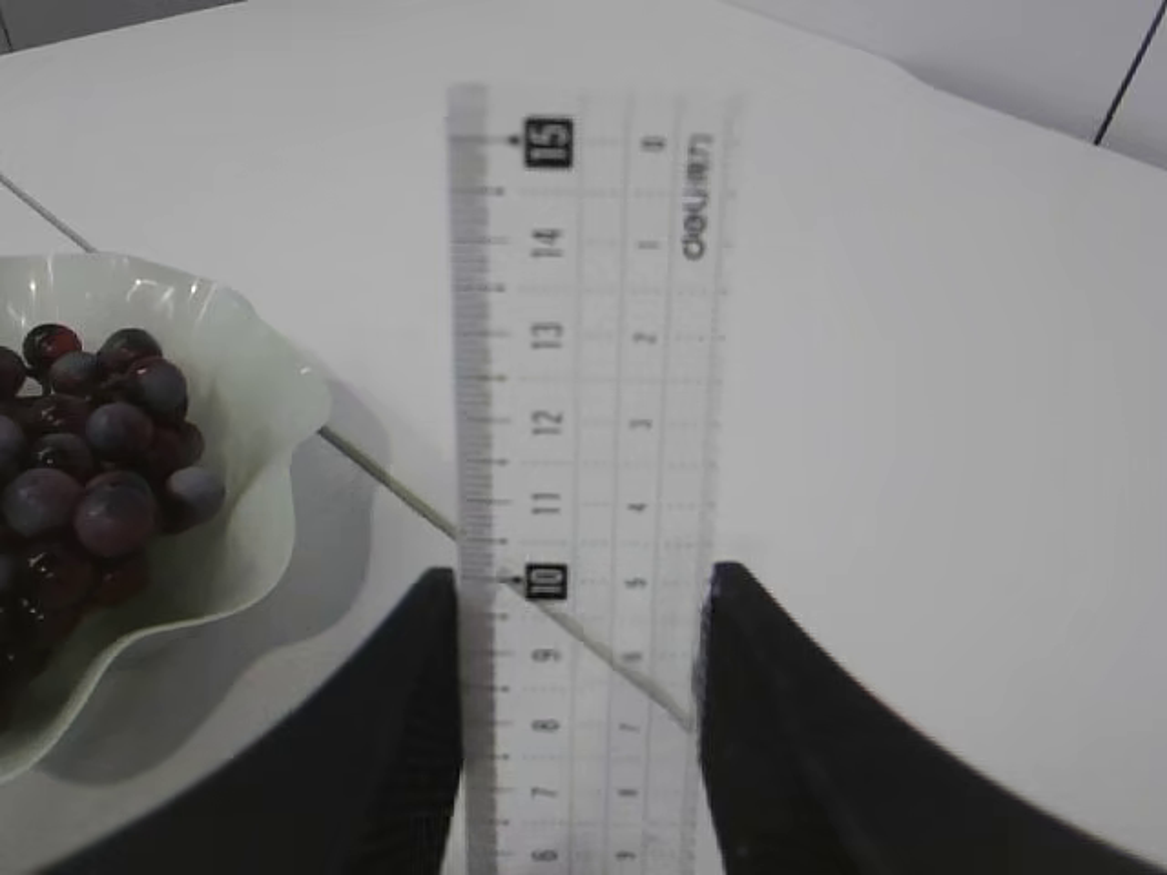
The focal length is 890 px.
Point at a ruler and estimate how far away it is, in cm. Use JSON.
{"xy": [593, 199], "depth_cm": 9.6}
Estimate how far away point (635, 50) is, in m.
0.713
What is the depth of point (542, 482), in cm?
10.7
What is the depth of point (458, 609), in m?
0.108
